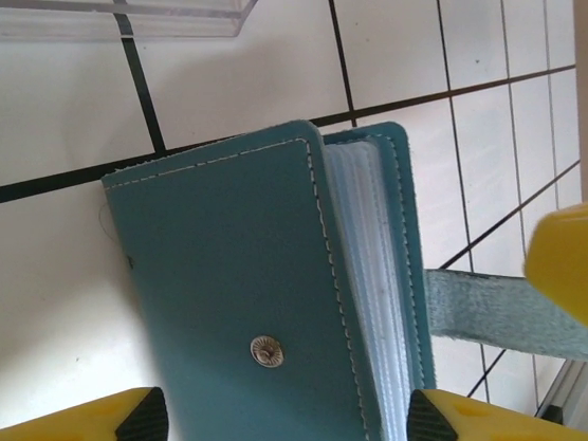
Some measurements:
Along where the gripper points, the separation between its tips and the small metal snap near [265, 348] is thirteen millimetres.
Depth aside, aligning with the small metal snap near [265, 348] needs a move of five millimetres left and seven millimetres up.
